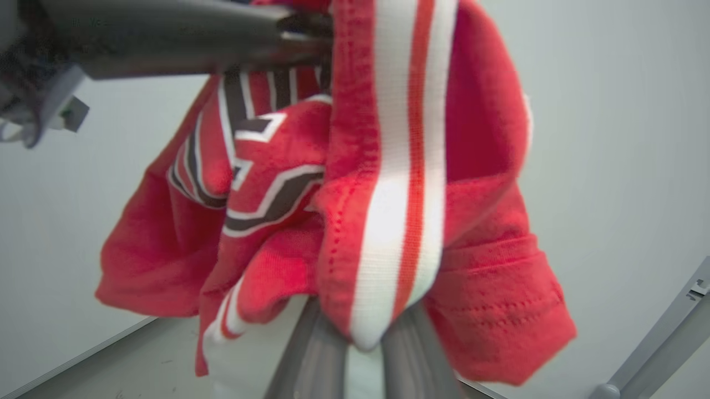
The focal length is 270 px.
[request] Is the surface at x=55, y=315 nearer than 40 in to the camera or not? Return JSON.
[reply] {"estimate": true}
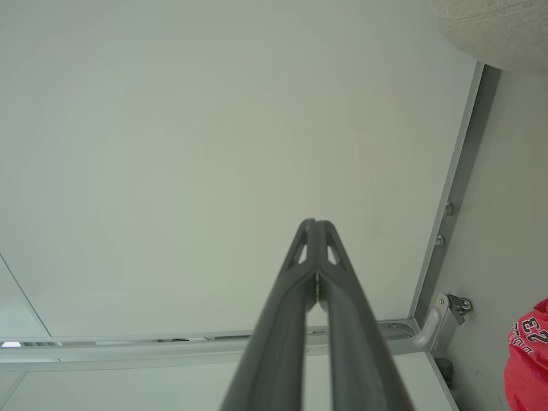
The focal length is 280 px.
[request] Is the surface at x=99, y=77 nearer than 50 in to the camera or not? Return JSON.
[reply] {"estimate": true}
